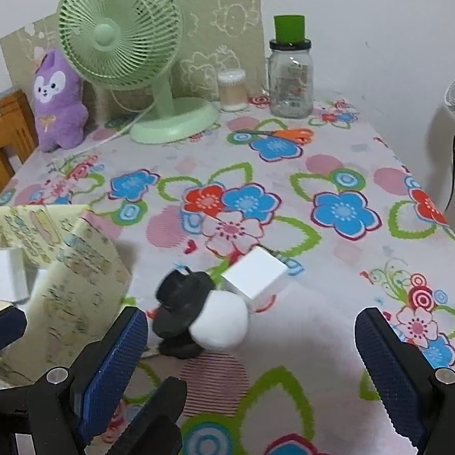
For a robot that picked up the white charger, which way would it carry it to reach the white cube near <255, 277>, left or right in the frame?
=> Right.
Is the white ball too wide for the fingers, given they open to 5.5 centimeters? True or false?
=> False.
Identify the direction, left or right, in which the yellow patterned box near <85, 281> must move to be horizontally centred in the picture.
=> Right.
Given the yellow patterned box near <85, 281>, is the white ball left or right of it in the image?
=> Right.
